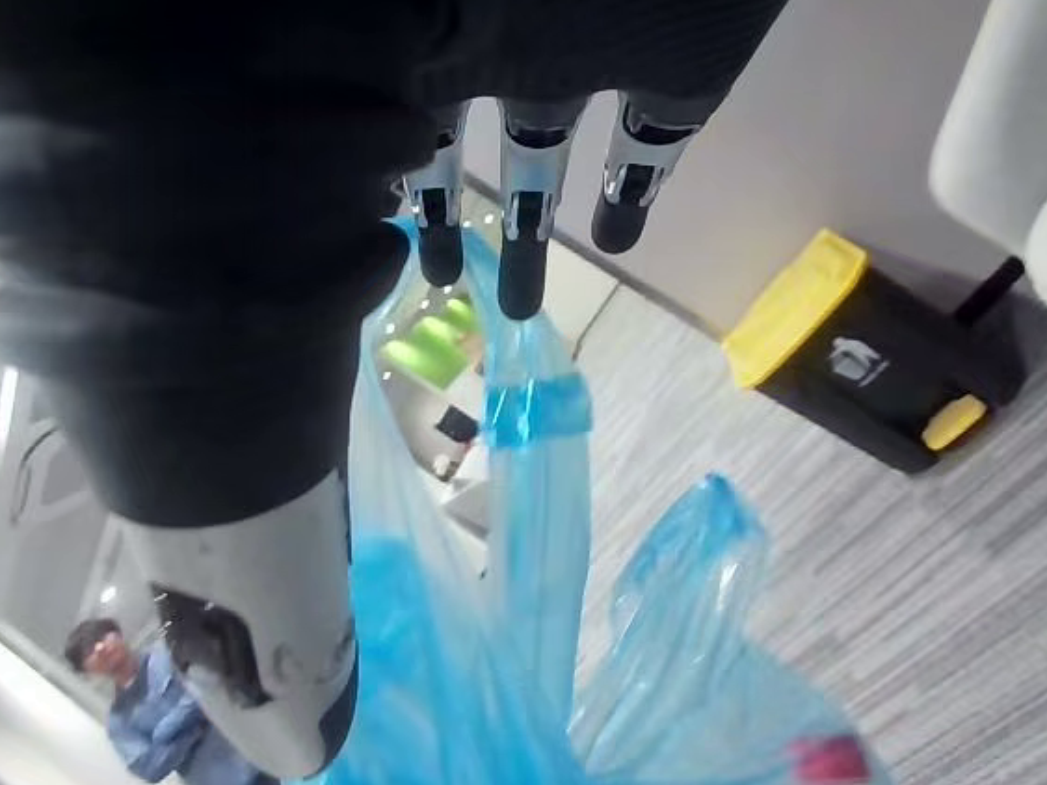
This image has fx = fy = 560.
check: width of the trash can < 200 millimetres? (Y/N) N
